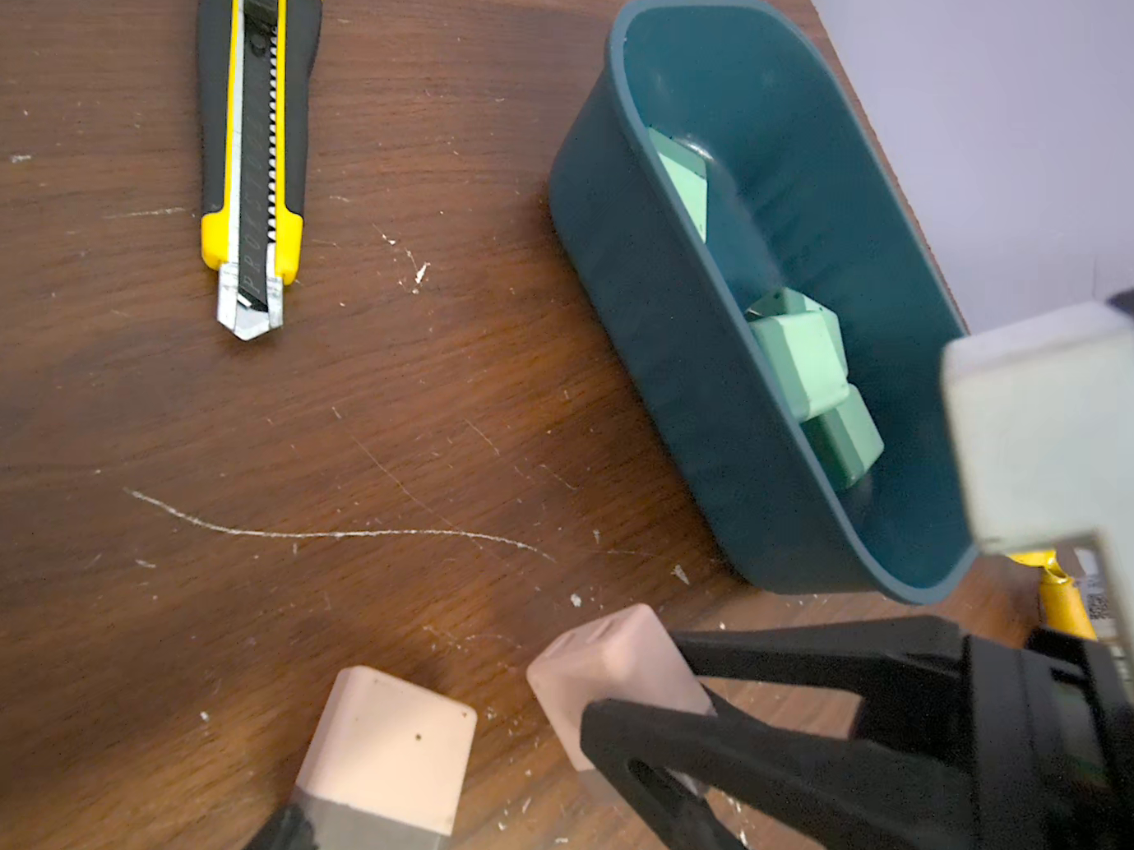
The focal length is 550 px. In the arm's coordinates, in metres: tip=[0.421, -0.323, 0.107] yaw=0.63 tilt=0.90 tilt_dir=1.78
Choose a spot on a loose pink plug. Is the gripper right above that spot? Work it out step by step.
Loose pink plug: pixel (388, 766)
Going straight down, the gripper lands at: (387, 778)
Error right in the image: about 0.000 m
Error up in the image: about 0.002 m
Image right, in the arm's axes = (cos(yaw), sin(yaw)) = (cos(0.63), sin(0.63)) = (0.808, 0.589)
Image up, in the arm's axes = (-sin(yaw), cos(yaw)) = (-0.589, 0.808)
Move = error right * image right + error up * image up = 0.000 * (0.808, 0.589) + 0.002 * (-0.589, 0.808) = (-0.001, 0.002) m
Goal = tip + move = (0.421, -0.323) + (-0.001, 0.002) = (0.420, -0.321) m
Length of the move = sqrt((-0.001)^2 + 0.002^2) = 0.002 m
Lined up (within 0.02 m)? 0.002 < 0.02, so yes
